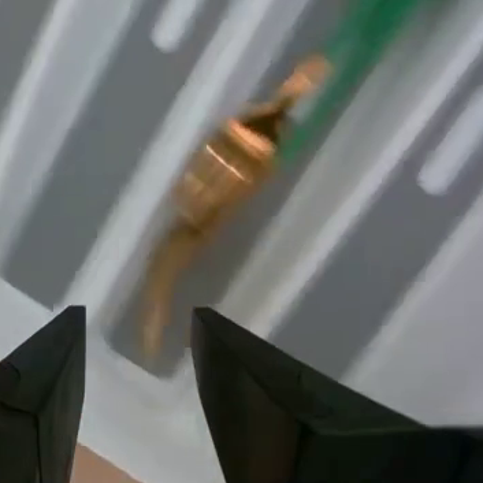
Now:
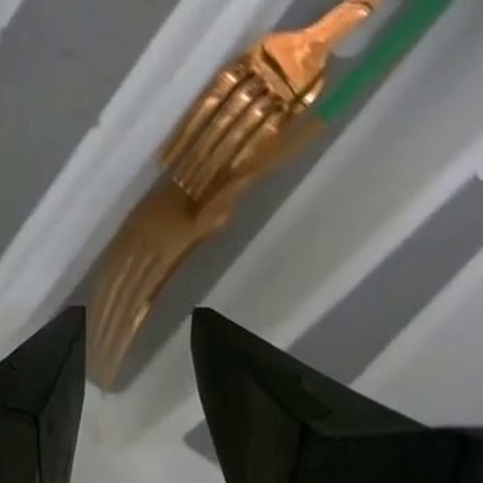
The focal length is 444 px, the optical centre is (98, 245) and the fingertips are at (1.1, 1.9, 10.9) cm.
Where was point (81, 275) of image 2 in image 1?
[131, 280]
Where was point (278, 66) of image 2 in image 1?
[242, 136]
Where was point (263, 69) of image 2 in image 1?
[232, 139]
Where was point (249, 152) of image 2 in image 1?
[228, 194]
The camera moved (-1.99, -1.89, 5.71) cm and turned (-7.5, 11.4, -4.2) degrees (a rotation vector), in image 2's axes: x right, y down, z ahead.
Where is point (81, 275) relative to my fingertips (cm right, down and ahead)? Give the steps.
Match in image 1: (131, 280)
Lens distortion: small
Without the rotation = (131, 280) rotated by (7.5, -11.4, 4.2) degrees = (42, 221)
Shift in y = 221 − 275 = -54 px
Pixels from centre = 221 − 245 = -24 px
Depth = (focal length × move down − pixels from centre × move ahead) / shift = (444 × (-1.89) − (-24) × 5.71) / (-54) = (-839.16 − (-137.04)) / (-54) = -702.12 / (-54) = 13.0 cm
Right of the camera = (x − centre x) × depth / focal length = (81 − 98) × 13.0 / 444 = -0.5 cm
Down from the camera = (y − centre y) × depth / focal length = (275 − 245) × 13.0 / 444 = 0.9 cm
Offset = (right, down, depth) − fingertips = (-0.5, 0.9, 13.0) − (1.1, 1.9, 10.9) = (-1.6, -1.0, 2.1) cm
If I closed now, would that point be between the fingertips? no
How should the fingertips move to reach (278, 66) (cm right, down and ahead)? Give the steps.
Match in image 1: (242, 136)
Lens distortion: small
Without the rotation = (242, 136) rotated by (7.5, -11.4, 4.2) degrees = (162, 86)
Shift in x = 162 − 278 = -116 px
Pixels from centre = 162 − 98 = 64 px
Depth = (focal length × move right − pixels from centre × move ahead) / shift = (444 × (-1.99) − 64 × 5.71) / (-116) = (-883.56 − 365.44) / (-116) = -1249 / (-116) = 10.8 cm
Right of the camera = (x − centre x) × depth / focal length = (278 − 98) × 10.8 / 444 = 4.4 cm
Down from the camera = (y − centre y) × depth / focal length = (66 − 245) × 10.8 / 444 = -4.4 cm
Offset = (right, down, depth) − fingertips = (4.4, -4.4, 10.8) − (1.1, 1.9, 10.9) = (3.3, -6.3, -0.1) cm
If I closed now, would that point be between the fingertips? no
